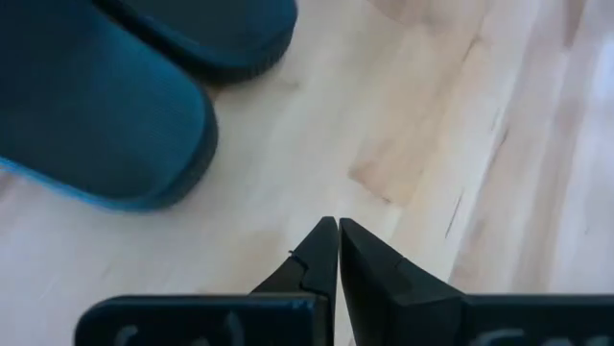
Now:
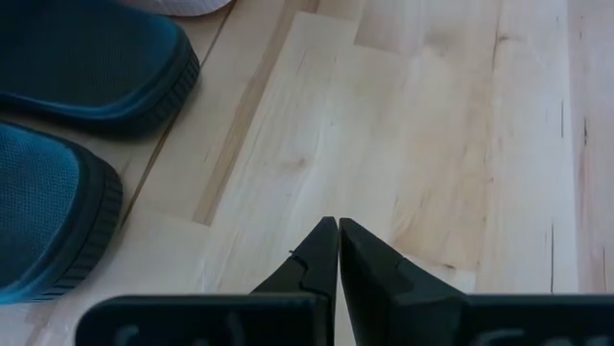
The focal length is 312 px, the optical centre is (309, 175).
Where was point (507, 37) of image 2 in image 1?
[481, 39]
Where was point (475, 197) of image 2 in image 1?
[420, 155]
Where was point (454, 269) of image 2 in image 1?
[390, 203]
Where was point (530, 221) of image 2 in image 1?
[450, 183]
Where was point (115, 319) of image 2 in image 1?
on the gripper
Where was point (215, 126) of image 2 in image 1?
hidden
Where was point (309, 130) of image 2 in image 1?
[310, 60]
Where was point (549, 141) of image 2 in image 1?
[481, 131]
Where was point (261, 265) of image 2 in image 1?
[245, 160]
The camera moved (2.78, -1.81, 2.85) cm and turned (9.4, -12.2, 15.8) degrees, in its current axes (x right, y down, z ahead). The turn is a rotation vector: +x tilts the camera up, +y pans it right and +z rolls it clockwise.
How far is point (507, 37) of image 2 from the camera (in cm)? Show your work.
In image 1: (481, 39)
Lens distortion: small
Without the rotation = (481, 39) rotated by (-9.4, 12.2, -15.8) degrees = (520, 29)
Parallax in x = 520 − 507 = 13 px
Pixels from centre = 520 − 309 = 211 px
Depth = (focal length × move right − pixels from centre × move ahead) / parallax = (312 × 2.78 − 211 × 2.85) / 13 = (867.36 − 601.35) / 13 = 266.01 / 13 = 20.5 cm
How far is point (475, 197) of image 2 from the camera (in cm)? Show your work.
In image 1: (420, 155)
Lens distortion: small
Without the rotation = (420, 155) rotated by (-9.4, 12.2, -15.8) degrees = (497, 164)
Parallax in y = 164 − 197 = -33 px
Pixels from centre = 164 − 175 = -11 px
Depth = (focal length × move down − pixels from centre × move ahead) / parallax = (312 × (-1.81) − (-11) × 2.85) / (-33) = (-564.72 − (-31.35)) / (-33) = -533.37 / (-33) = 16.2 cm
